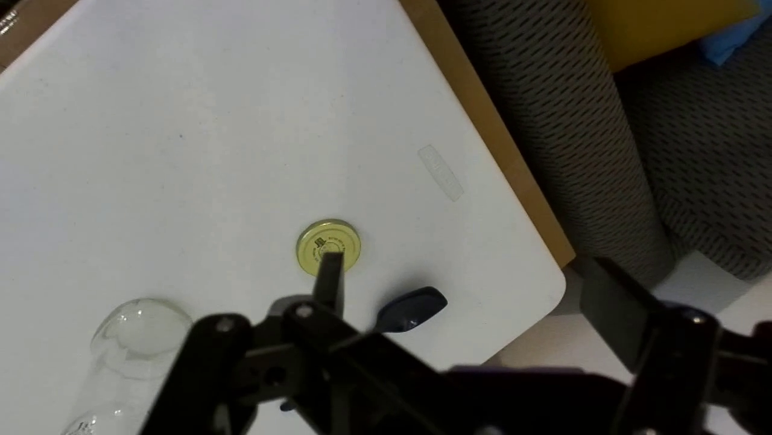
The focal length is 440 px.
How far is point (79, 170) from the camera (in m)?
0.358
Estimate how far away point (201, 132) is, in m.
0.372
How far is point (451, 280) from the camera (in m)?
0.549
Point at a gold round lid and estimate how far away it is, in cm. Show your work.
Location: (330, 236)
Opposite edges: (297, 251), (360, 240)
Size in the image = √((360 − 297)² + (251 − 240)²) = 64 px
Actual size ≈ 6.6 cm
Depth = focal length × actual size / size in the image = 440 × 6.6 / 64 = 45.4 cm
